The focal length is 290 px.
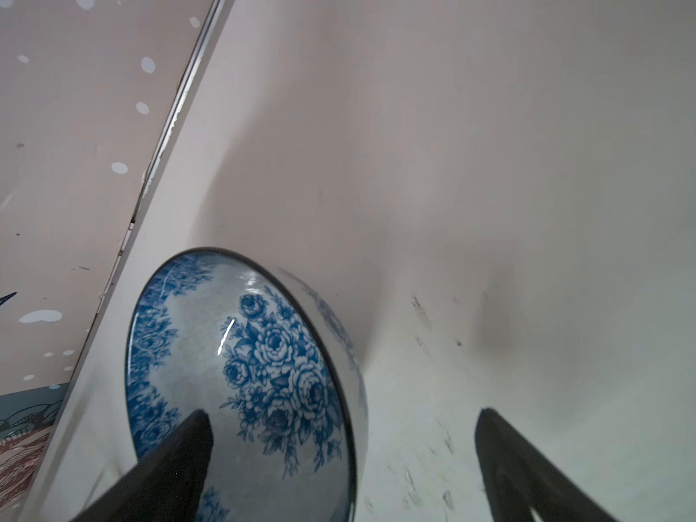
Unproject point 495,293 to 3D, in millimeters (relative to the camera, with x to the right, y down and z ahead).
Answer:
(57, 12, 114)

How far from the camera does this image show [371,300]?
0.139 m

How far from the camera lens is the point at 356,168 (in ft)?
0.457

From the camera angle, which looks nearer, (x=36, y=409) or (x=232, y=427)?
(x=232, y=427)

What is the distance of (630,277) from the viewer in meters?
0.095

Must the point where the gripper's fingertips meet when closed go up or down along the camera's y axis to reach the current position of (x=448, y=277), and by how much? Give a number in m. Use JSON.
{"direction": "up", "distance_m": 0.043}

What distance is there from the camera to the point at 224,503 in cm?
13.2

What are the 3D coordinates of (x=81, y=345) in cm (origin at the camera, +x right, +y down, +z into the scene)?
(-29.4, 8.7, 32.1)

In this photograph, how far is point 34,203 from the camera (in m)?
0.215

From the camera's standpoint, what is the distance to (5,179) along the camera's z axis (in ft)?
0.644

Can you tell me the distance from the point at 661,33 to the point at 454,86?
0.060 metres

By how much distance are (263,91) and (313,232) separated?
8.3cm

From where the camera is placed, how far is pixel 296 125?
0.507 ft

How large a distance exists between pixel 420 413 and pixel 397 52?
0.148 metres

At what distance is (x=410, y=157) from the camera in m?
0.127

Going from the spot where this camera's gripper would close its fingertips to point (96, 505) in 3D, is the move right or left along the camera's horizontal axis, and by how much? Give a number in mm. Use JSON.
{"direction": "left", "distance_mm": 51}

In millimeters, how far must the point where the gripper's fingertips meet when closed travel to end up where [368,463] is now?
65

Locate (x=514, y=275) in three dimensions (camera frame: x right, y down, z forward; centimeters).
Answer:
(6.2, 0.5, 11.1)

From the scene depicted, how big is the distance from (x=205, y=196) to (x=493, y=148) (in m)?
0.169

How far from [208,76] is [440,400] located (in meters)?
0.222

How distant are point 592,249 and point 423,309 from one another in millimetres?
61

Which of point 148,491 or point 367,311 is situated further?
point 367,311

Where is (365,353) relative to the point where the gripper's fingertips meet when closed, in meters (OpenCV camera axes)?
(0.010, -0.008, 0.046)

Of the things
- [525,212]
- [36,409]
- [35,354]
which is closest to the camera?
[525,212]

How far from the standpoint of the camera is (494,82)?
0.364 ft

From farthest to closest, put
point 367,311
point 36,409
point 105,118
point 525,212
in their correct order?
point 36,409 → point 105,118 → point 367,311 → point 525,212

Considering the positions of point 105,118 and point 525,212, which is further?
point 105,118
